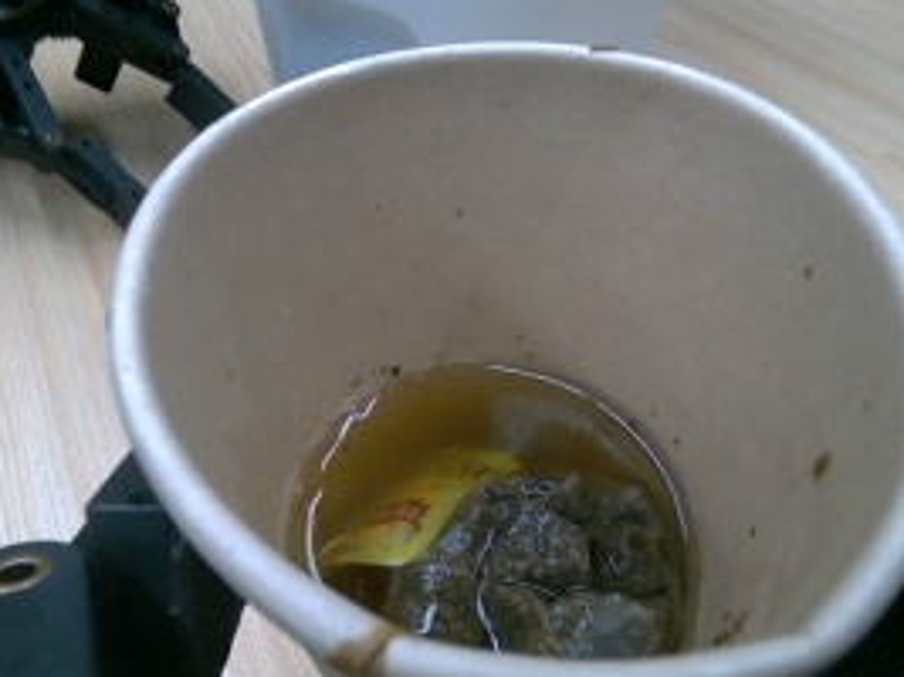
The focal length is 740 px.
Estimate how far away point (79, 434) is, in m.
0.244
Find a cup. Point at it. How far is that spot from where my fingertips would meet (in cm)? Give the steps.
Where the fingertips would meet: at (473, 404), depth: about 11.2 cm
Cup: at (350, 8), depth: about 28.5 cm
Ahead = object depth - fingertip depth = 28.5 - 11.2 = 17.3 cm
Right of the fingertips: about -3.4 cm
Down from the fingertips: about -14.4 cm
Distance = sqrt(ahead^2 + right^2 + down^2) = sqrt(17.3^2 + (-3.4)^2 + (-14.4)^2) = 22.8 cm
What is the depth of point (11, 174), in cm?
35.2
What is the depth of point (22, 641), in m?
0.058
